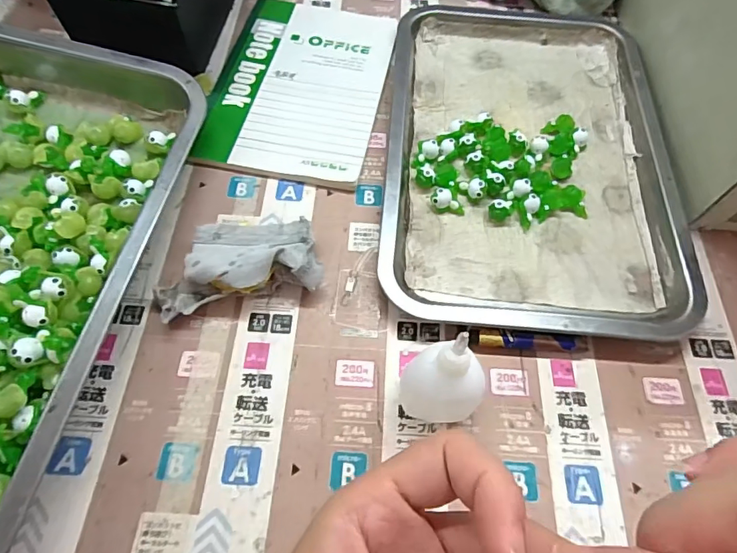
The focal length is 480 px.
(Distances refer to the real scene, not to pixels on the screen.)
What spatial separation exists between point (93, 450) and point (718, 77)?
0.467m

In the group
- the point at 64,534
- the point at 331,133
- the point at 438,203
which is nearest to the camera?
the point at 64,534

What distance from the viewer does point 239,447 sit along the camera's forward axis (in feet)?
0.918

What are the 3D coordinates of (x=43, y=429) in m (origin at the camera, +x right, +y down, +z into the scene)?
(-0.158, 0.074, 0.242)

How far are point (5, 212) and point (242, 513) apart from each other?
0.247 metres

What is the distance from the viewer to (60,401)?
0.817 ft

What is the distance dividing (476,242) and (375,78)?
6.97 inches

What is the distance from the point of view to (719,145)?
31.9 cm

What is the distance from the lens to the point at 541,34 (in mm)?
439

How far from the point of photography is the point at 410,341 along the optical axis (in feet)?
1.008

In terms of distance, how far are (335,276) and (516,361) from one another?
0.427 ft

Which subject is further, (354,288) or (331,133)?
(331,133)

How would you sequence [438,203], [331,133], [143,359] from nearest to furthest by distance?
1. [143,359]
2. [438,203]
3. [331,133]

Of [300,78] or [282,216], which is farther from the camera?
[300,78]

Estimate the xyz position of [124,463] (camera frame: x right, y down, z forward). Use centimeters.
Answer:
(-13.6, 10.4, 27.7)

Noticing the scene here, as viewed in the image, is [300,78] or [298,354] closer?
[298,354]

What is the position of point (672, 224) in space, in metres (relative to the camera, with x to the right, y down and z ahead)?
(0.215, -0.037, 0.331)

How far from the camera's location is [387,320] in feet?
1.032

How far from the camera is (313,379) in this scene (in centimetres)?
29.7

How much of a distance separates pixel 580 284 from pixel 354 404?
0.173 m

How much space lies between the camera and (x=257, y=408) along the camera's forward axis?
0.946ft

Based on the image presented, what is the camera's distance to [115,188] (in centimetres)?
34.4

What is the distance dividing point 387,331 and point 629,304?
0.164m
